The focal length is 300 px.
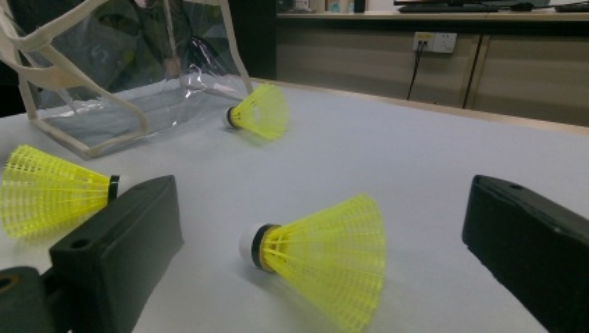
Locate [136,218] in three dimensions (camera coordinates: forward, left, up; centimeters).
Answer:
(6.4, 3.3, -1.1)

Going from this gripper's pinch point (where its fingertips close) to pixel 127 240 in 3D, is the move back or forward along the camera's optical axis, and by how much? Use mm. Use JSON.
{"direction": "back", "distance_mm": 53}

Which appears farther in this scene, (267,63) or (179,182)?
(267,63)

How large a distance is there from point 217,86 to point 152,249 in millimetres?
436

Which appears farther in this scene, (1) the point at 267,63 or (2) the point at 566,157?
(1) the point at 267,63

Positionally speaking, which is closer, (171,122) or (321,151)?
(321,151)

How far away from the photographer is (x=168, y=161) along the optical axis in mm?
313

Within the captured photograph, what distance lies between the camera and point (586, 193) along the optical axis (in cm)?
23.9

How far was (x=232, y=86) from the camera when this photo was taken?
0.477m

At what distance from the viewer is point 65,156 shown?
32.9 cm

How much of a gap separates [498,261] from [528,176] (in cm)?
24.5

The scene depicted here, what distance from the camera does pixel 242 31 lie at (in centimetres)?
128.9

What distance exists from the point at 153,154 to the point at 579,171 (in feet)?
1.353

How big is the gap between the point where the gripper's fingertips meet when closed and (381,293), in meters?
0.092

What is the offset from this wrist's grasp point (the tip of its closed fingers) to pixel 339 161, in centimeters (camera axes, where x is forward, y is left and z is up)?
(18.8, -3.6, 1.1)

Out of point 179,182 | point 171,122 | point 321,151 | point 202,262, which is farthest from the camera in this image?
point 171,122

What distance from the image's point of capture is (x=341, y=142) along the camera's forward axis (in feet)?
1.111

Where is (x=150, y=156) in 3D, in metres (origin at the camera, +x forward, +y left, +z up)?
(0.325, 0.155, 0.011)

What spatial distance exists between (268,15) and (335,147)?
123.5 cm

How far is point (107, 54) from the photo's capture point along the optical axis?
378mm

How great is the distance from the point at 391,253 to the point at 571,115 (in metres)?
1.459

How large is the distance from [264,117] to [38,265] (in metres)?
0.217

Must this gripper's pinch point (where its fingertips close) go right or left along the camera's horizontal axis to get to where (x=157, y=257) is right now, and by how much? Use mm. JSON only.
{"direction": "left", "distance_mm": 42}

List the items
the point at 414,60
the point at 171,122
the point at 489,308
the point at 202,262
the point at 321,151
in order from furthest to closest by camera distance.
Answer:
the point at 414,60 > the point at 171,122 > the point at 321,151 > the point at 202,262 > the point at 489,308

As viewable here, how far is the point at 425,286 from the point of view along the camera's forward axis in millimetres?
168

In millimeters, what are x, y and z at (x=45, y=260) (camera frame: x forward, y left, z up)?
(194, 162, -61)

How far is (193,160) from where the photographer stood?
313mm
